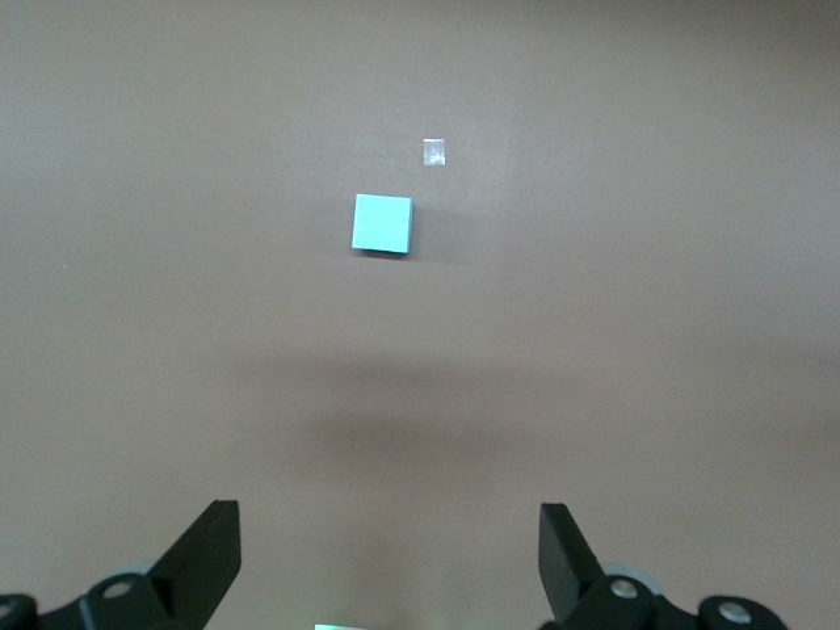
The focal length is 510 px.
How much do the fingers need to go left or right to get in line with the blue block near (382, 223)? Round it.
0.04 m to the left
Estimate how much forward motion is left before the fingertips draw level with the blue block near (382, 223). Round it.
approx. 0.41 m
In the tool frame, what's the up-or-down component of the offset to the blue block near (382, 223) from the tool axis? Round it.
0.13 m up
